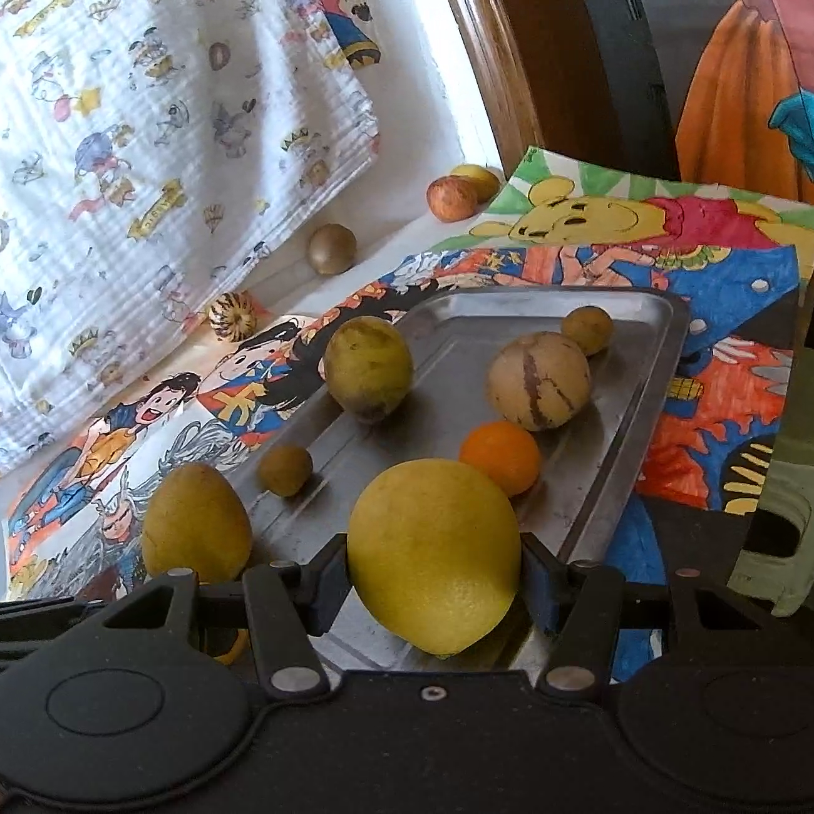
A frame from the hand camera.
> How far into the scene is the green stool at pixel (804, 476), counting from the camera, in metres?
I'd estimate 0.449 m.
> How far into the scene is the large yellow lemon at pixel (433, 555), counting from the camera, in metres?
I'd estimate 0.108 m.
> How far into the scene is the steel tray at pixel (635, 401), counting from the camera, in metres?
I'd estimate 0.205 m.
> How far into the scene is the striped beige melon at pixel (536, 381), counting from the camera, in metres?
I'd estimate 0.197 m.
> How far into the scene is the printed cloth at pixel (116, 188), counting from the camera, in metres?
I'd estimate 0.322 m.
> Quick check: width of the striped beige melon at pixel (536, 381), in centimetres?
I'd estimate 4.9 cm.
